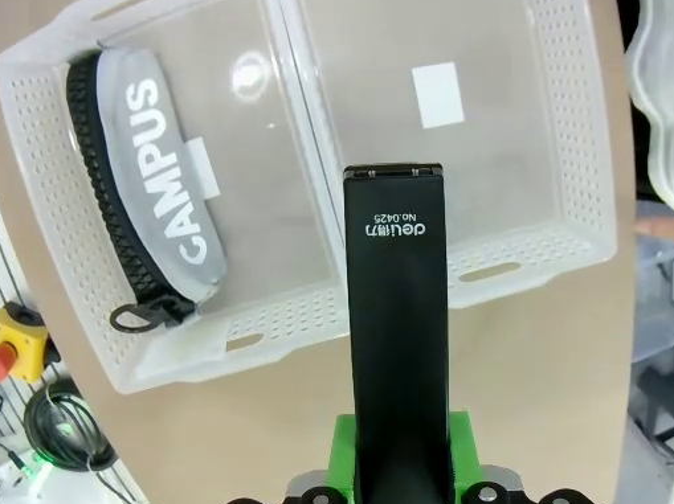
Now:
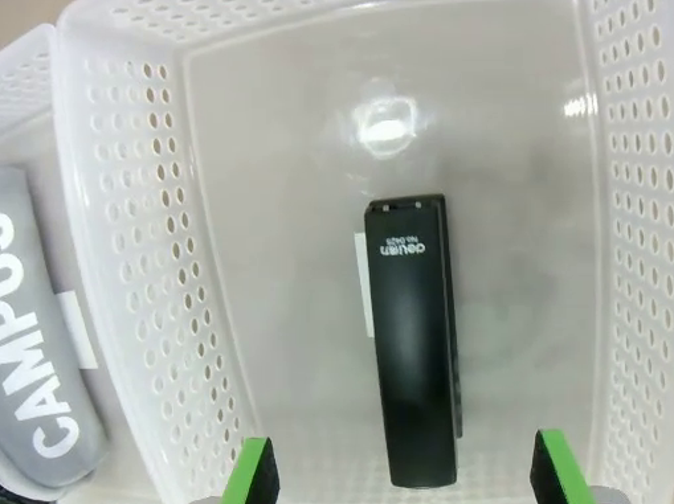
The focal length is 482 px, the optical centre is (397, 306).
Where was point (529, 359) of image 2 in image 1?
[517, 134]
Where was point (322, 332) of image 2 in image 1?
[400, 130]
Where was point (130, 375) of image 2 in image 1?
[322, 141]
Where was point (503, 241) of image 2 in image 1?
[497, 69]
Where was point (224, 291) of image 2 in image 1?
[334, 113]
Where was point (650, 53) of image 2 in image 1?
out of view
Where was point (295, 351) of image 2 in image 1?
[383, 145]
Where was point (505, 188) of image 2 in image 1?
[494, 42]
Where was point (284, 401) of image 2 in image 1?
hidden
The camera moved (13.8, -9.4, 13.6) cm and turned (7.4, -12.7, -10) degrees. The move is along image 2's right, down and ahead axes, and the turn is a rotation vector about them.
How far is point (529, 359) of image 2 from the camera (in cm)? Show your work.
Match in image 1: (517, 134)
Lens distortion: too large to triangulate
Depth by eye ≈ 22.1 cm
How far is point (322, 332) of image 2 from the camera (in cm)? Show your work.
Match in image 1: (400, 130)
Lens distortion: too large to triangulate
Depth by eye ≈ 22.7 cm
